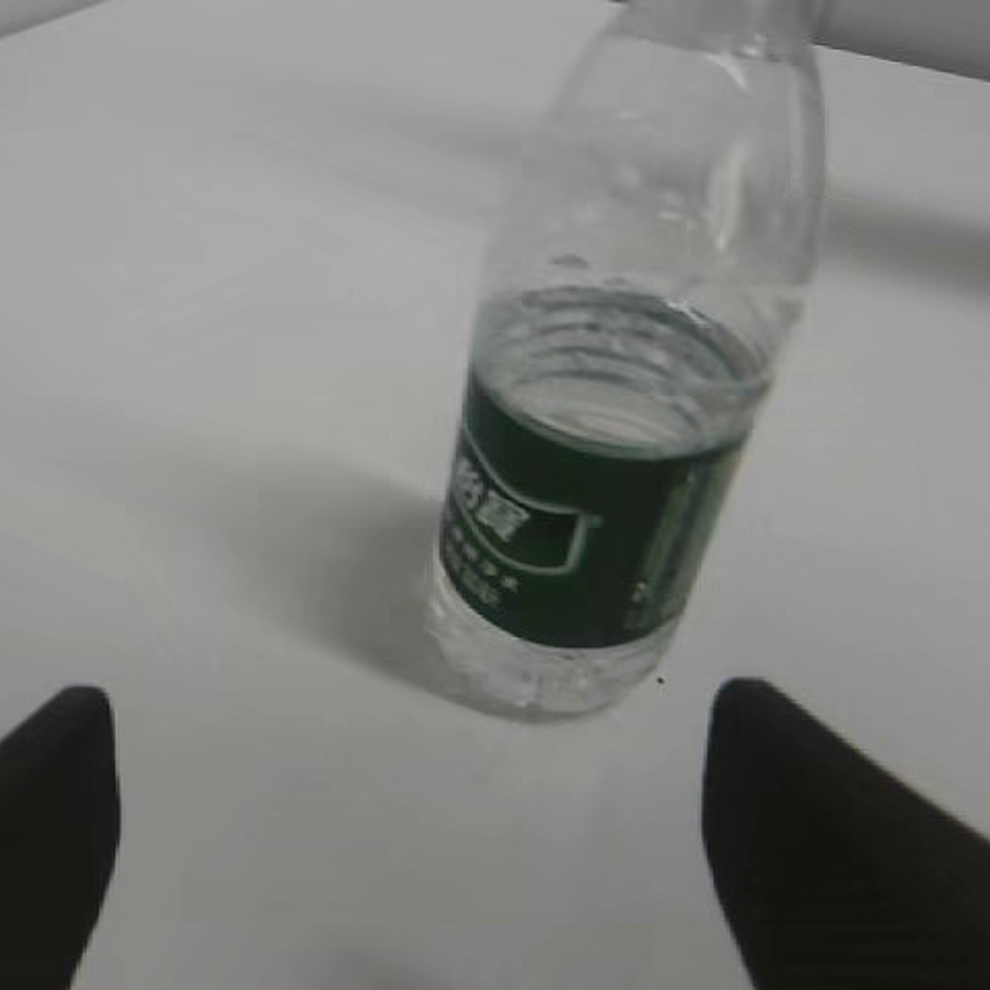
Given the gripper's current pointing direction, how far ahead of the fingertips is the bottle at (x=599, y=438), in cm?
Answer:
About 6.4 cm.
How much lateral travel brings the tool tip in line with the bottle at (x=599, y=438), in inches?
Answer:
1.3 in to the right.
